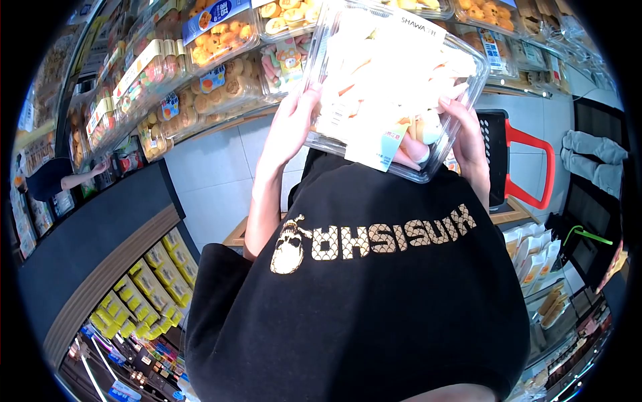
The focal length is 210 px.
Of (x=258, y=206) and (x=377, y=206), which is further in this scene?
(x=258, y=206)

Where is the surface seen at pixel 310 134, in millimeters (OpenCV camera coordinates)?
(-18, -99, 280)

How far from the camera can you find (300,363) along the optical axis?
0.13m

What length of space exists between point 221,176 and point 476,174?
161.0 cm

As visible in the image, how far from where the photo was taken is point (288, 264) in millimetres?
195

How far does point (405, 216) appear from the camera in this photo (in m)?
0.23

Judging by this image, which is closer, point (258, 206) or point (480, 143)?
point (480, 143)

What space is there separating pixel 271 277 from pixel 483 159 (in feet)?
0.98

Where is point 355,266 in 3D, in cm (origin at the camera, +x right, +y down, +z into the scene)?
(3.2, 6.1, 19.3)

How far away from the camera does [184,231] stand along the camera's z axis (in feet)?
5.63

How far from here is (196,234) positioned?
1.82 m

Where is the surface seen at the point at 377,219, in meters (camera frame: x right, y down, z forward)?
(0.062, 0.017, 0.230)

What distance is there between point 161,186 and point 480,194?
2072 millimetres

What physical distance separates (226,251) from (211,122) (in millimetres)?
650

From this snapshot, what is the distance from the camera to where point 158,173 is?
1.37 metres

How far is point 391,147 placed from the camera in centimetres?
24.5

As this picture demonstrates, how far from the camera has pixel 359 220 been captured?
0.745 feet

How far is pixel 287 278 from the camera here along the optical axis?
18.9 cm

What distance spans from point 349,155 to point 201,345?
0.29 m

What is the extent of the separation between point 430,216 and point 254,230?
260 mm
